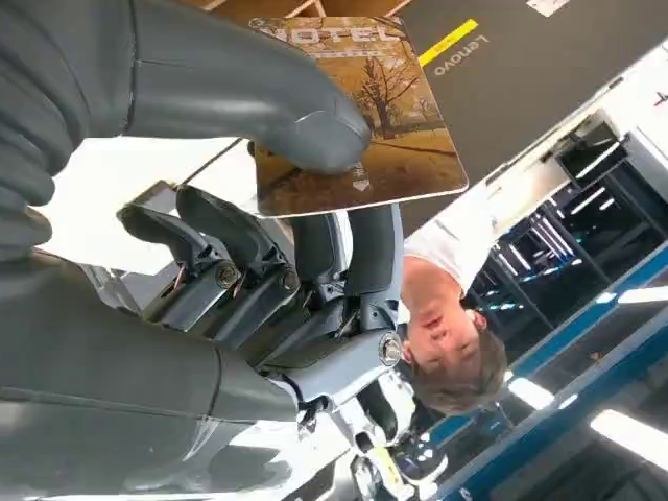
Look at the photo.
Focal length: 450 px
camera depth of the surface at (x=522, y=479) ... 343 cm
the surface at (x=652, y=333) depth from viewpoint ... 344 cm
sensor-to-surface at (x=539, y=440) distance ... 346 cm
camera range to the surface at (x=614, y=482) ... 286 cm
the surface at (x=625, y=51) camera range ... 37 cm
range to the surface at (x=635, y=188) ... 570 cm
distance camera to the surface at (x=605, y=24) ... 39 cm
